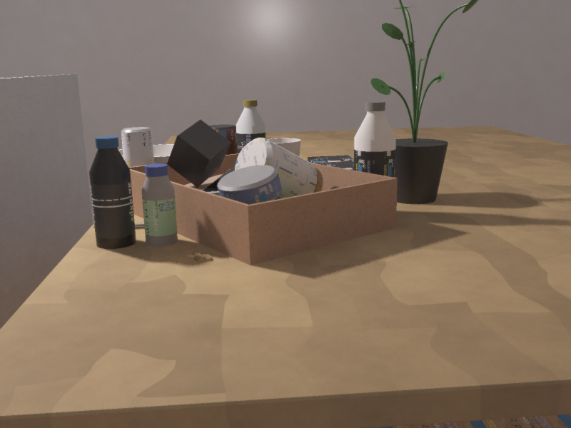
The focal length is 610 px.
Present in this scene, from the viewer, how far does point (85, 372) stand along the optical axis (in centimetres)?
49.1

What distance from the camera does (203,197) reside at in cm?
81.2

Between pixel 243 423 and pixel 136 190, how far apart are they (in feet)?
2.010

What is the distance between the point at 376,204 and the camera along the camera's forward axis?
86.1 cm

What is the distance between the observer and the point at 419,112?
1045 millimetres

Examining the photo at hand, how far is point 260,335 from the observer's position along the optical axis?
1.808 ft

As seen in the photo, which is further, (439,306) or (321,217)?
(321,217)

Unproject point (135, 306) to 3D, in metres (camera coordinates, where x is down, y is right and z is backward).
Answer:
(0.095, -0.154, -0.625)

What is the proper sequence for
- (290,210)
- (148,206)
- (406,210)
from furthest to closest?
(406,210) > (148,206) > (290,210)

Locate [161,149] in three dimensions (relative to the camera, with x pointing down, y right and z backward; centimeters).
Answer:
(-13.9, -26.7, -130.3)

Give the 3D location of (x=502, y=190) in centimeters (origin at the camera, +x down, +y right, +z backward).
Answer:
(-4.5, 40.7, -113.6)

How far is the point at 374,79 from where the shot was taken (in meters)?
0.993

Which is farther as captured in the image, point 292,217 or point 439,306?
point 292,217

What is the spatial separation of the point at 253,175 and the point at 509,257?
1.139 feet

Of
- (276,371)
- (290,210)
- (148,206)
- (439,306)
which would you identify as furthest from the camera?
(148,206)

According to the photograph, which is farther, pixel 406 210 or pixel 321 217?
pixel 406 210

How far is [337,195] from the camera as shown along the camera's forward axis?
812 millimetres

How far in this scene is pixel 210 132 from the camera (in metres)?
0.961

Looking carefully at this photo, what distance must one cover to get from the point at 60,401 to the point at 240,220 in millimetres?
341

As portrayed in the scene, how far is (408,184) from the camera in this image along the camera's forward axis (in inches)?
40.51

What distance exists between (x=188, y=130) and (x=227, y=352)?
19.75 inches

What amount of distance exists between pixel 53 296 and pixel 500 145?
4.559 feet

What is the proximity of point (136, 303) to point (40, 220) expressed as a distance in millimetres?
1125
